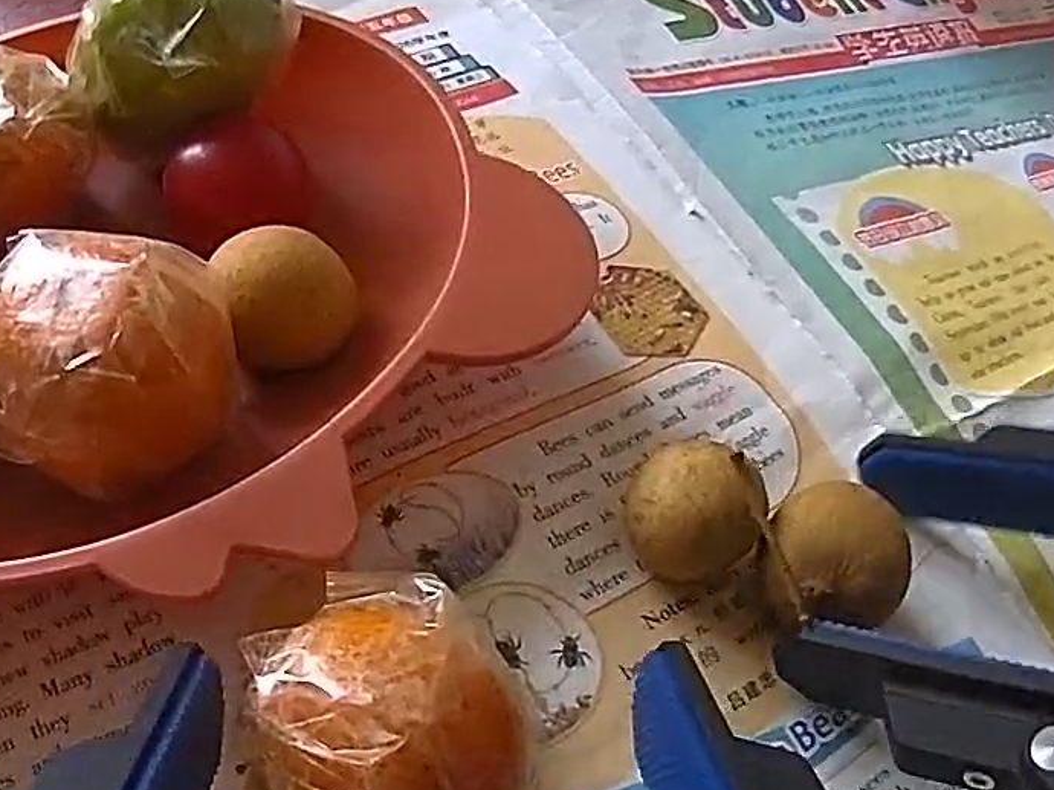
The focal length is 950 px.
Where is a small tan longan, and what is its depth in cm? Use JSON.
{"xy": [283, 281], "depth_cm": 15.4}
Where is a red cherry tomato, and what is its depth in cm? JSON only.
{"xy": [240, 179], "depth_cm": 16.6}
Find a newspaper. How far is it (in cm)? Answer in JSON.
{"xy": [868, 193], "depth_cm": 22.0}
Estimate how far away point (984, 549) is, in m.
0.164
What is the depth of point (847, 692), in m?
0.135
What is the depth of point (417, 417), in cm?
16.8
